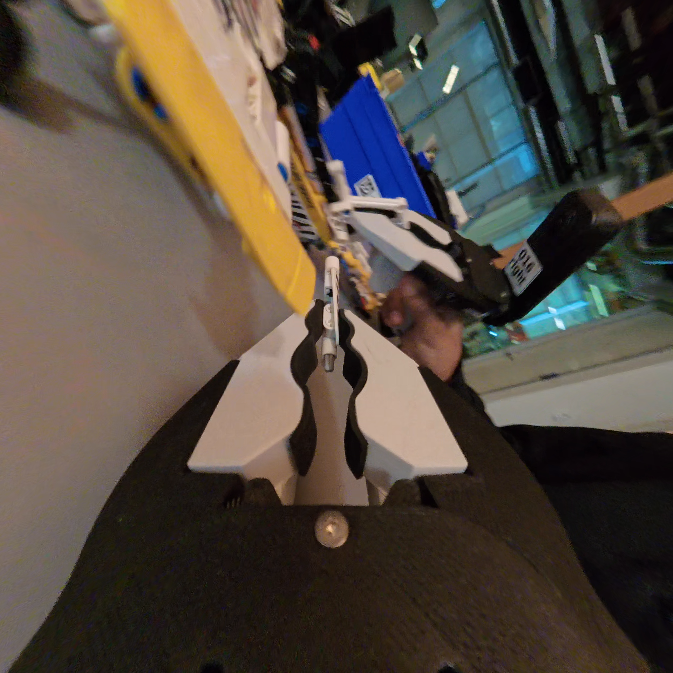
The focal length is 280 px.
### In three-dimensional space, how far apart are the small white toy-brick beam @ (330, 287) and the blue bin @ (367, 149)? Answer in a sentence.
Taking depth into account, the small white toy-brick beam @ (330, 287) and the blue bin @ (367, 149) are 39.5 centimetres apart.

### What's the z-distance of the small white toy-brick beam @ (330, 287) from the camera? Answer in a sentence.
The distance from the camera to the small white toy-brick beam @ (330, 287) is 13.9 centimetres.

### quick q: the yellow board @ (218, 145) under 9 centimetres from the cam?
Yes

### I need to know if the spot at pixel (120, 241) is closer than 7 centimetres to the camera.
No

